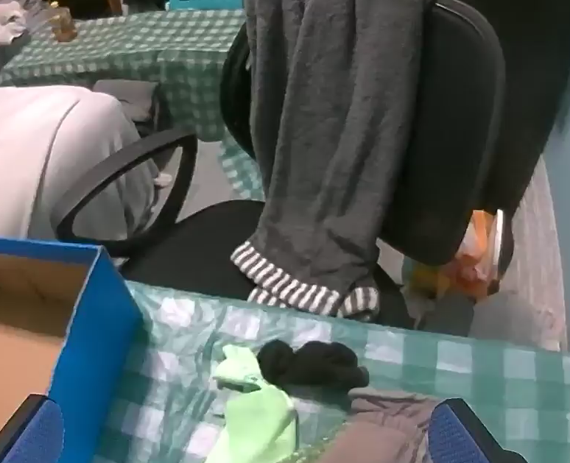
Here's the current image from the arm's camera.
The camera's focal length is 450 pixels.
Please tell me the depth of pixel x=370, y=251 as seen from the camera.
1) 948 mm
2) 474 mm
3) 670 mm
3
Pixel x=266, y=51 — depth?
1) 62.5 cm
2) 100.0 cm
1
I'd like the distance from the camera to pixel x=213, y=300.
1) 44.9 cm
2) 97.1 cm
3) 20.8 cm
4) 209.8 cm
1
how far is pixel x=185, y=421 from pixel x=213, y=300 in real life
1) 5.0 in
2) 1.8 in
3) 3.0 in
1
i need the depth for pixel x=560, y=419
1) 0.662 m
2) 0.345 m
2
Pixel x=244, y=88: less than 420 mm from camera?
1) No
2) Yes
1
